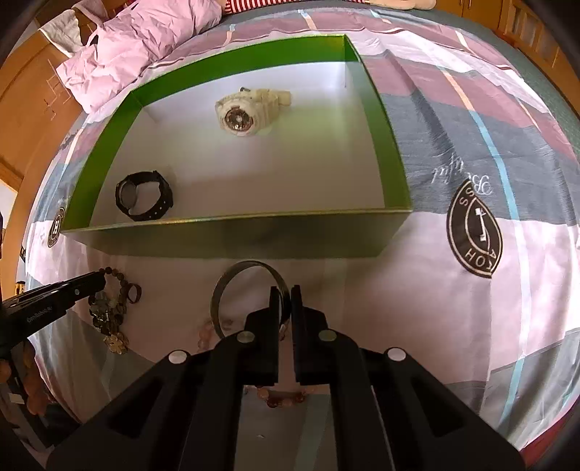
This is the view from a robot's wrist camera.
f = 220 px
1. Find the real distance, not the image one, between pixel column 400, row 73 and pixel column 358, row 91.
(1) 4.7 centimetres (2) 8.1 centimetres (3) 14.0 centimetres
3
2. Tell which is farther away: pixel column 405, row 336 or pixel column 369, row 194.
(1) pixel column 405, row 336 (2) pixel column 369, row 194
2
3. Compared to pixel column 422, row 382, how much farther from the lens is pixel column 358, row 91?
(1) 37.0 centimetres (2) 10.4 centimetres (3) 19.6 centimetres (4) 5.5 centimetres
2
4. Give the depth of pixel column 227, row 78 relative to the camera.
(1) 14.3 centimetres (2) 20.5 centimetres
2
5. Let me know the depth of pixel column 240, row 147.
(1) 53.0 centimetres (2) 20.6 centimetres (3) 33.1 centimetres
2
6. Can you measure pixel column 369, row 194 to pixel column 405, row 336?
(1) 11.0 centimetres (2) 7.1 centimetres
1
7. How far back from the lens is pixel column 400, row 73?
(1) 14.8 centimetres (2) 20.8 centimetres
2
